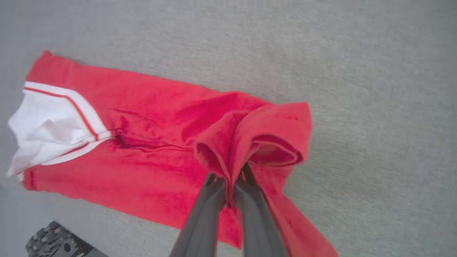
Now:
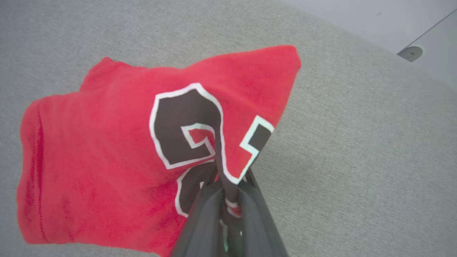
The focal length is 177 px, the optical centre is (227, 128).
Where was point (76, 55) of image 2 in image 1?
[115, 37]
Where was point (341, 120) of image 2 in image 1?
[409, 41]
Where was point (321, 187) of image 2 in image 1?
[392, 122]
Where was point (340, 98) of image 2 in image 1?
[404, 15]
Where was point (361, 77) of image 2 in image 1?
out of view
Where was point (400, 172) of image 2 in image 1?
out of view
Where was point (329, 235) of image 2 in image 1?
[407, 175]
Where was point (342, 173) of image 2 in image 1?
[418, 103]
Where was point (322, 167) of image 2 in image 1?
[391, 99]
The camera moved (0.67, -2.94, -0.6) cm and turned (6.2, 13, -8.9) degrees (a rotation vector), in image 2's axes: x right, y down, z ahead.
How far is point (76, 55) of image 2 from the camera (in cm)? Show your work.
Same point in image 1: (115, 37)
Lens distortion: too large to triangulate
Depth ≈ 19.2 cm
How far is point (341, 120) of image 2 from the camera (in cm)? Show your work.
Same point in image 1: (409, 41)
Lens distortion: too large to triangulate
Depth ≈ 20.5 cm
